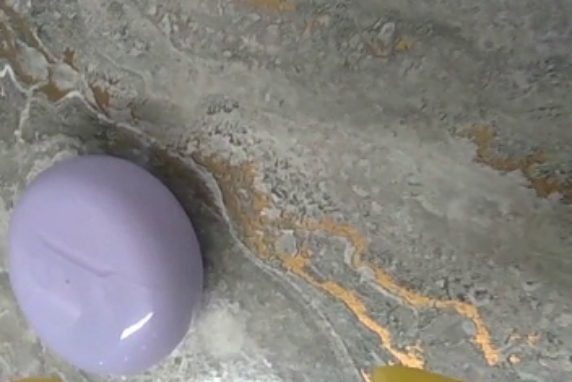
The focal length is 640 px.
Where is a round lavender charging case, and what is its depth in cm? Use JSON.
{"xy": [104, 252], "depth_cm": 13.0}
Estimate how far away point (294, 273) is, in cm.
13.1
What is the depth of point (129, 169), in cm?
13.6
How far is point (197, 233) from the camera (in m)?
0.142
